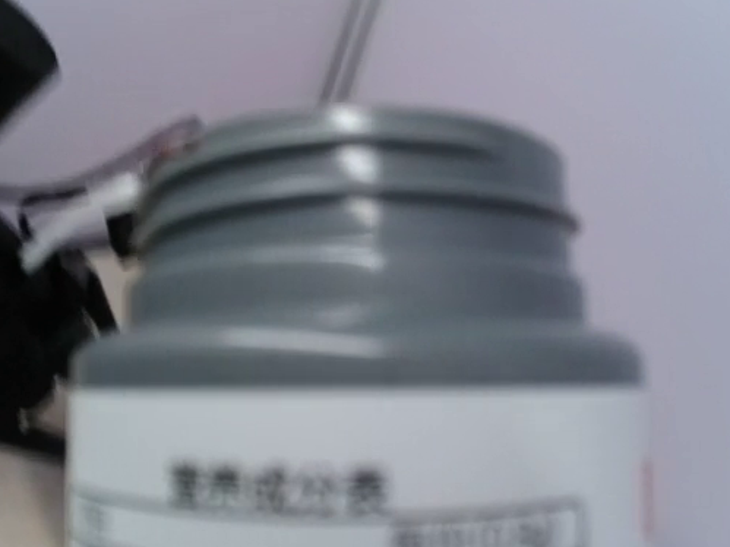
Prompt: Give the depth of pixel (678,163) relative to the camera.
Response: That's 62.2 centimeters.

Prompt: Camera-to-pixel (114,133) range?
Response: The depth is 80.0 centimeters.

Prompt: Estimate how far from the lens pixel (651,201) is.
Response: Its depth is about 64.0 centimeters.

